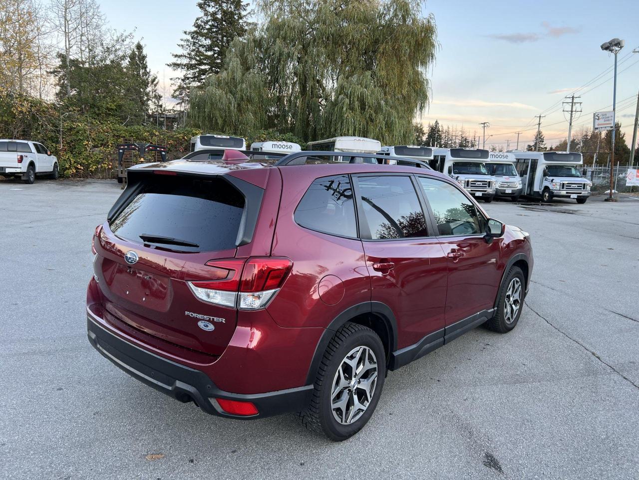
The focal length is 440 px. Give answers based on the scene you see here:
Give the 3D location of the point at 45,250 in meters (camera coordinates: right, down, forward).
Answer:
(-4.58, 0.18, 7.36)

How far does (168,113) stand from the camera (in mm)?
57781

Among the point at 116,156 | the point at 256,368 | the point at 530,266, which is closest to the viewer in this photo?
the point at 256,368

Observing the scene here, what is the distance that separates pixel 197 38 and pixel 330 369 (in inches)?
1950

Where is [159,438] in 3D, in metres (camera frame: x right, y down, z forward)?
(-1.00, 1.23, 2.74)

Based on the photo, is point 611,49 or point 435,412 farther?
point 611,49

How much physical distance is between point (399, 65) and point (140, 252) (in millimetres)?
24714

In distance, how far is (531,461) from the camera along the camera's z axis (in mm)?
2664

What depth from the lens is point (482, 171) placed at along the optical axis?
23.0 meters

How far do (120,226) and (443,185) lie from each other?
2611 mm

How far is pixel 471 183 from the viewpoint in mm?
22125

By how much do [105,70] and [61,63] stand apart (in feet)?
8.15

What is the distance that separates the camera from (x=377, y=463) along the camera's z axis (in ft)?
8.54

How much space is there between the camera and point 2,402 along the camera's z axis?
3.02 metres

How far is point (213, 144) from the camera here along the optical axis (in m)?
18.7

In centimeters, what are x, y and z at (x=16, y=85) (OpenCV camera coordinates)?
(-1564, -796, 2280)

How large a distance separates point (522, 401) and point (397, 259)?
5.01 ft

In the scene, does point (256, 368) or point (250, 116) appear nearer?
point (256, 368)

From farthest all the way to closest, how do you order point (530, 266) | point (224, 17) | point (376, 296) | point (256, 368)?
point (224, 17) → point (530, 266) → point (376, 296) → point (256, 368)

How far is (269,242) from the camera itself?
233 cm

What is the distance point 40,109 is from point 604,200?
31543 mm

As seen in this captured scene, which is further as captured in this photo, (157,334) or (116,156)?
(116,156)

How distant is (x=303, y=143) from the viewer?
85.6 ft
